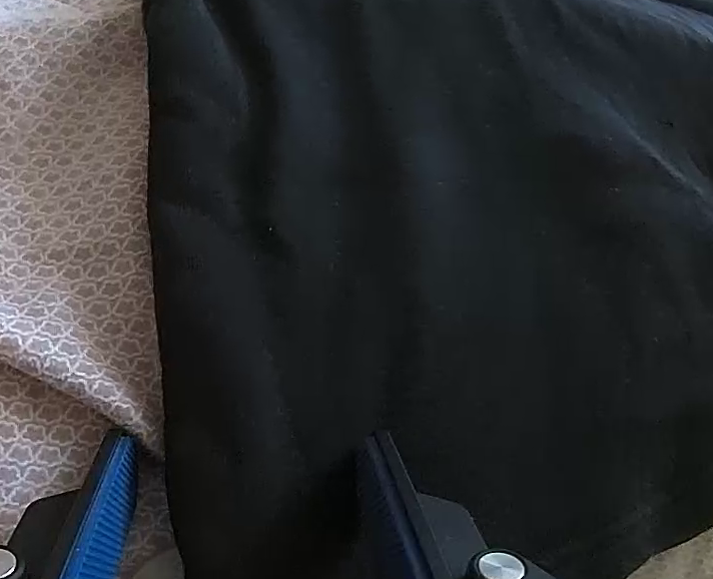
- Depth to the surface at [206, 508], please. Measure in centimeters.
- 10.5cm
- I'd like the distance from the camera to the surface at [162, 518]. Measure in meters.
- 0.109m
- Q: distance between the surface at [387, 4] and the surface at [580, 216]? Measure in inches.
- 3.3in
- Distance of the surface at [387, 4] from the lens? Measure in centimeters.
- 17.4cm
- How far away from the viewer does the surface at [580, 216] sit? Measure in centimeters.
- 16.7cm
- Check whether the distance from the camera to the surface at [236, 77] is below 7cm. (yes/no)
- no
